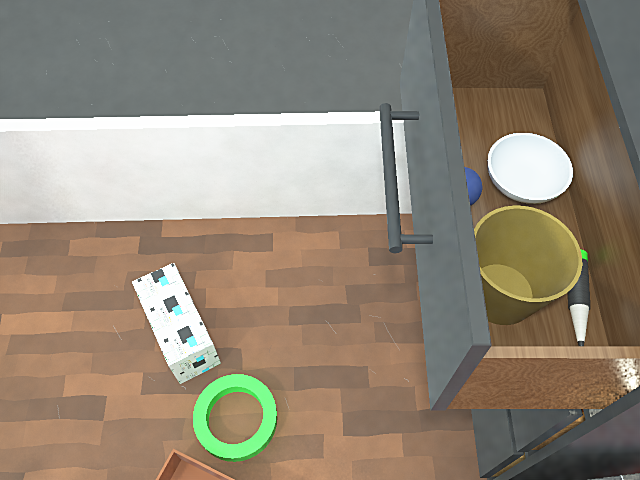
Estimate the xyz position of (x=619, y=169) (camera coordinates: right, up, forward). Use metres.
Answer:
(0.249, 0.059, 0.504)

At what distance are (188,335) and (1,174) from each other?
36.4 centimetres

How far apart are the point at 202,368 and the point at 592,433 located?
0.519 metres

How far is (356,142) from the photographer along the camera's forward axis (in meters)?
0.834

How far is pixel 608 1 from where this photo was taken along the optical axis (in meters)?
0.504

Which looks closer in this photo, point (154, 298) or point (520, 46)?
point (520, 46)

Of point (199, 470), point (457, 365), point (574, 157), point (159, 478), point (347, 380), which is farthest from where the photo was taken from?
point (347, 380)

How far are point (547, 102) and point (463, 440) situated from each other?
1.475 feet

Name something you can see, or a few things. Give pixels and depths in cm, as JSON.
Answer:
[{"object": "box", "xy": [176, 323], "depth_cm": 80.8}, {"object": "cup", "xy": [524, 262], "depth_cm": 54.1}]

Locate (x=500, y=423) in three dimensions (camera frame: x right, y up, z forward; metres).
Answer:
(0.207, -0.210, 0.692)

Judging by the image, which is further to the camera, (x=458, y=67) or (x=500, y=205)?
(x=458, y=67)

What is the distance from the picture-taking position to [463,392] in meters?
0.456

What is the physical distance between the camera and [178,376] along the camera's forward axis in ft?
2.699

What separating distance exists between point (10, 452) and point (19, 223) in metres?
0.364

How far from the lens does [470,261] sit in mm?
392

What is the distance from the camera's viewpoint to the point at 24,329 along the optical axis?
88.7 centimetres

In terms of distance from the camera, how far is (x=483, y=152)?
2.058ft

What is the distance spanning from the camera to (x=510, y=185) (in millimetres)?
601
